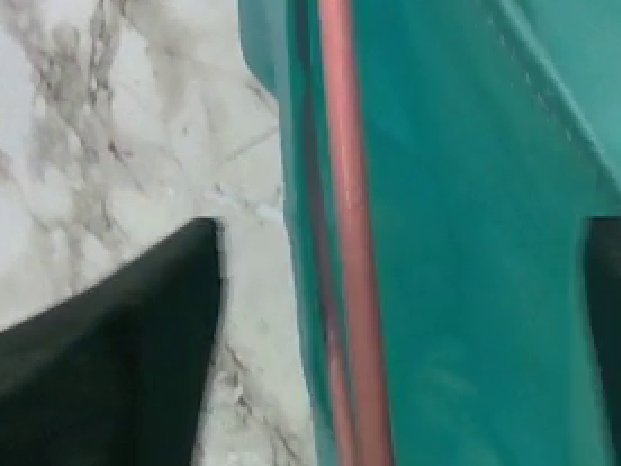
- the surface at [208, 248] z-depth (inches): 5.5
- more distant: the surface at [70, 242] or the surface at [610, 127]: surface at [70, 242]
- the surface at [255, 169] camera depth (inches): 15.0
